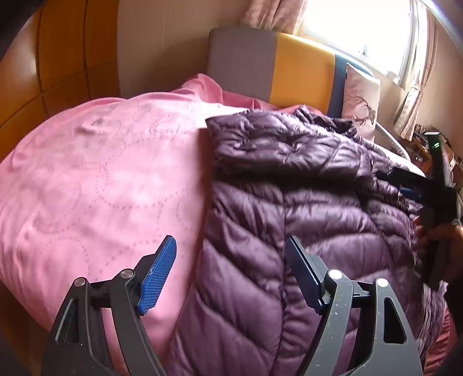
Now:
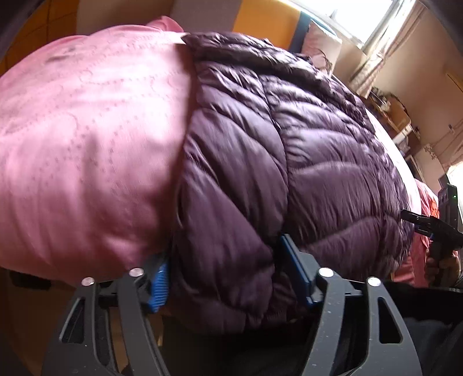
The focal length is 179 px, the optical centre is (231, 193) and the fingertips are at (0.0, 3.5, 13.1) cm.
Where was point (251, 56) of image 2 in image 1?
[275, 166]
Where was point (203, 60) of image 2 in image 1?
[218, 179]
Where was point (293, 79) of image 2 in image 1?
[330, 185]
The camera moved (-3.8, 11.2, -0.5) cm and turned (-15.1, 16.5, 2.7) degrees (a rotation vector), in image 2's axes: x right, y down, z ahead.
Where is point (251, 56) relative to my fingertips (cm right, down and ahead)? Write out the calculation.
Same point in image 1: (275, 166)
Lens distortion: too large to triangulate
Estimated depth ≈ 20.4 cm
Right of the camera ≈ 2.9 cm
Down from the camera ≈ -20.0 cm
From the fingertips = (right, down, depth) - fingertips = (2.9, -20.0, 20.4) - (0.0, 3.5, 13.1) = (2.9, -23.5, 7.3) cm
If I closed now, would that point be between the fingertips? no
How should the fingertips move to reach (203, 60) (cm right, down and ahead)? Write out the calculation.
Same point in image 1: (218, 179)
Lens distortion: too large to triangulate
Estimated depth ≈ 19.7 cm
Right of the camera ≈ -3.9 cm
Down from the camera ≈ -18.7 cm
From the fingertips = (right, down, depth) - fingertips = (-3.9, -18.7, 19.7) - (0.0, 3.5, 13.1) = (-3.9, -22.2, 6.6) cm
If I closed now, would that point be between the fingertips? no
